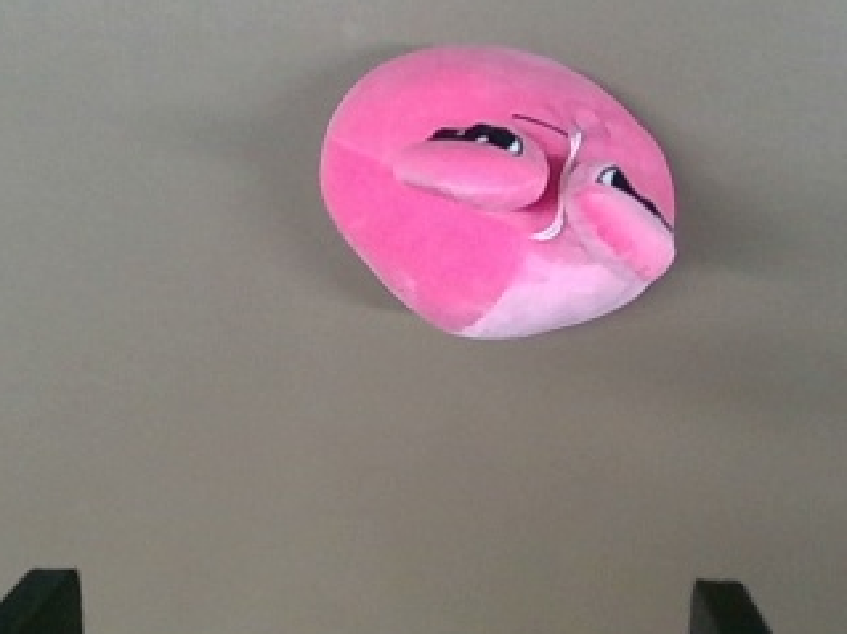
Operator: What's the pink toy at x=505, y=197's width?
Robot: Just about 17.4 centimeters.
